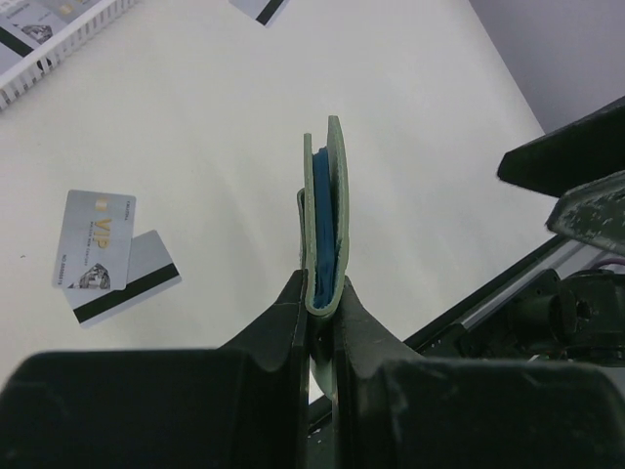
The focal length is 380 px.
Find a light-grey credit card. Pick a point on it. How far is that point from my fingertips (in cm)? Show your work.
Where the fingertips would meet: pixel (319, 284), depth ~ 14.9 cm
Light-grey credit card: pixel (99, 220), depth ~ 33.0 cm
Forward = object depth - fingertip depth = 33.0 - 14.9 = 18.1 cm
Right of the fingertips ~ -19.1 cm
Down from the fingertips ~ -3.2 cm
Distance = sqrt(forward**2 + right**2 + down**2) = sqrt(18.1**2 + (-19.1)**2 + (-3.2)**2) = 26.5 cm
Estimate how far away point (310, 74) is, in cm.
45.9
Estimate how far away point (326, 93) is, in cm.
46.0
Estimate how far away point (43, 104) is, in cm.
33.8
